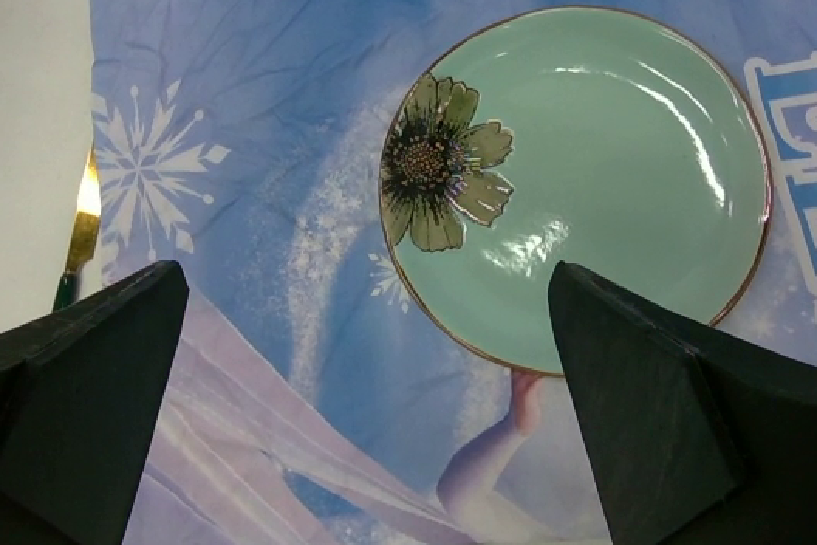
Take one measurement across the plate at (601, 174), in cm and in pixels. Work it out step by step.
Physical size ≈ 20.2 cm
Edges: (387, 248), (754, 121)
Size in the image = √((754 - 387)² + (248 - 121)²) = 388 px
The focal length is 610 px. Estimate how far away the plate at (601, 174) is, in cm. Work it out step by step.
Depth = focal length · physical size / size in the image = 610 · 20.2 / 388 = 31.8 cm
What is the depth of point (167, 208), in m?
0.394
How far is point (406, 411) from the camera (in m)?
0.336
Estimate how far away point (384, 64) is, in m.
0.375
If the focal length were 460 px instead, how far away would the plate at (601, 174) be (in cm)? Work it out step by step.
Depth = focal length · physical size / size in the image = 460 · 20.2 / 388 = 23.9 cm
